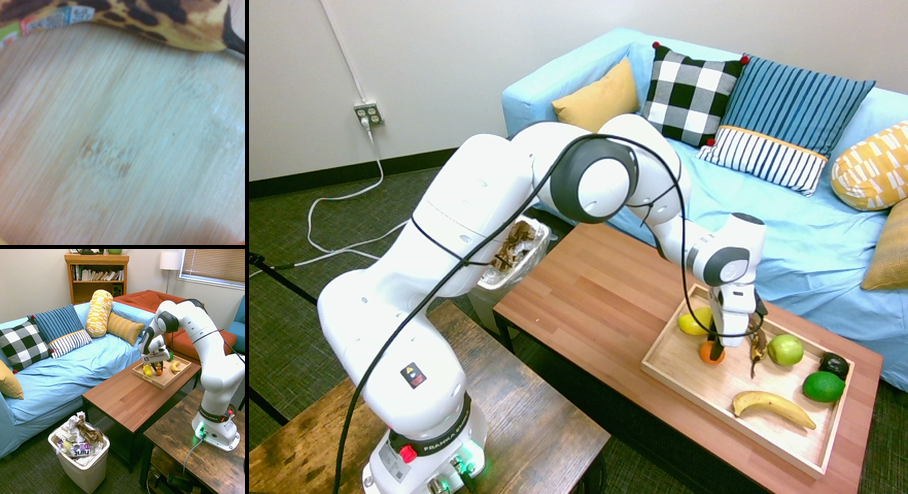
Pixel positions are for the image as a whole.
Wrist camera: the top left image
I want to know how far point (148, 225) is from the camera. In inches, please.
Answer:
about 6.0in
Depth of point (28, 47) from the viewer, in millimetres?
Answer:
about 143mm
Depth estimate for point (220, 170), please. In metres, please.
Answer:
about 0.162m
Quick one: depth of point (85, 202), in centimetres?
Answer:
about 14.6cm
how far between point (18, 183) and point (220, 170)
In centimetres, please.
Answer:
about 8.0cm
